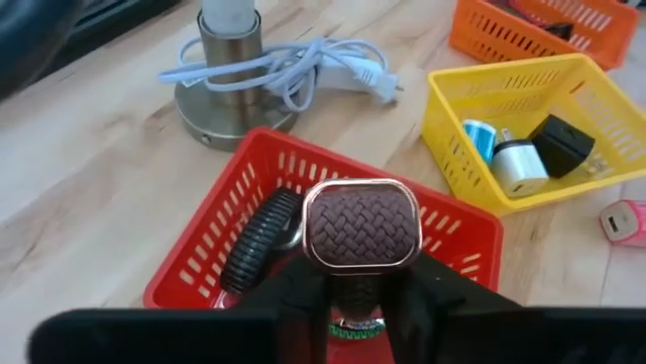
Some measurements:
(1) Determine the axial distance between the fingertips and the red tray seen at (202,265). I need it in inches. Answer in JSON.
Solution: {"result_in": 2.0}
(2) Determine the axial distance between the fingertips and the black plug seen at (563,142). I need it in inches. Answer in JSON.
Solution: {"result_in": 5.8}
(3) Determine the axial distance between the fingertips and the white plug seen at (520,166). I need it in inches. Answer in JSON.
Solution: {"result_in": 5.1}
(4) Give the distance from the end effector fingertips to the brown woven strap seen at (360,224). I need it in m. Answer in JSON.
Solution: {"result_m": 0.041}
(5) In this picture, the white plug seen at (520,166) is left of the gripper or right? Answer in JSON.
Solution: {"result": "right"}
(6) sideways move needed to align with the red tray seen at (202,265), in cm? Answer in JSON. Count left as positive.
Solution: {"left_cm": 7.5}
